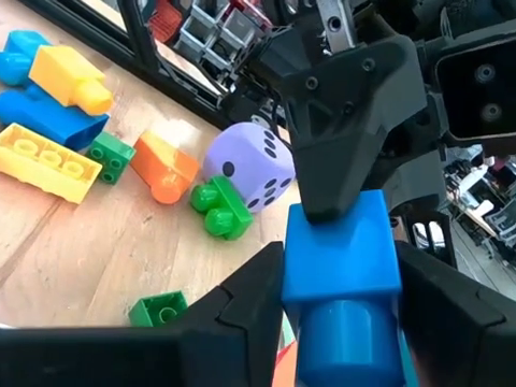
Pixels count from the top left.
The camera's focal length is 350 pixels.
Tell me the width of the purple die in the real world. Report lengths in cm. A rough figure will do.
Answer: 9 cm
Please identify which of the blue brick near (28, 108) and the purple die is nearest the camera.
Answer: the blue brick
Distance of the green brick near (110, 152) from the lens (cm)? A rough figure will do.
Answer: 29 cm
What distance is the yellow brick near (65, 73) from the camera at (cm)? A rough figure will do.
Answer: 27 cm
